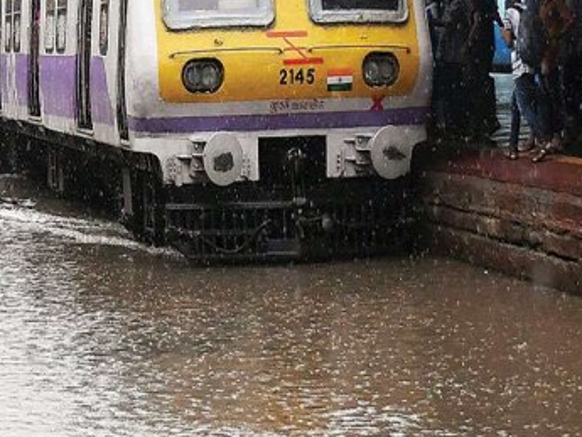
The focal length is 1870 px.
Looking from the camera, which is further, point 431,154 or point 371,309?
point 431,154

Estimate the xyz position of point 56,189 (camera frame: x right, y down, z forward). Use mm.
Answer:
(-2471, -302, 19641)

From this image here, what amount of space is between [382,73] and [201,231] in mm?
1755

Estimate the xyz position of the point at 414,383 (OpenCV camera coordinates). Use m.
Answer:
(0.59, 0.80, 9.04)

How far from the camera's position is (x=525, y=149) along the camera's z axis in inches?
590

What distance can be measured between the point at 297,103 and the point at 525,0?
249 cm

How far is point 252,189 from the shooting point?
44.5ft

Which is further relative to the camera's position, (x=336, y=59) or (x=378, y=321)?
(x=336, y=59)

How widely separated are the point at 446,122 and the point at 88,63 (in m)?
4.70

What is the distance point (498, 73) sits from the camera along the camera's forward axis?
40.0 m

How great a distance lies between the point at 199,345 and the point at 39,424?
2.15 metres

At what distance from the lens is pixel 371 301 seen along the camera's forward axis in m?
11.7

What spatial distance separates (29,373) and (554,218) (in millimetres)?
4043

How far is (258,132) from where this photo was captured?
13.4 metres

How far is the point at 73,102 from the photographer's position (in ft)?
53.6

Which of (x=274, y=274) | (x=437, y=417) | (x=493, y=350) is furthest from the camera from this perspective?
(x=274, y=274)

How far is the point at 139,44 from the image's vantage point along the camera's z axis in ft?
43.9

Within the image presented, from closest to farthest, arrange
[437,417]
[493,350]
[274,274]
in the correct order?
[437,417] < [493,350] < [274,274]

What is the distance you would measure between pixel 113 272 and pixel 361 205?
1926 mm

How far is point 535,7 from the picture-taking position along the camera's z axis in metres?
14.6

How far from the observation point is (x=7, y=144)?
23.2 m

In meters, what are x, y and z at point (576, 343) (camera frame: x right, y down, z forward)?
(1.52, 0.67, 10.06)
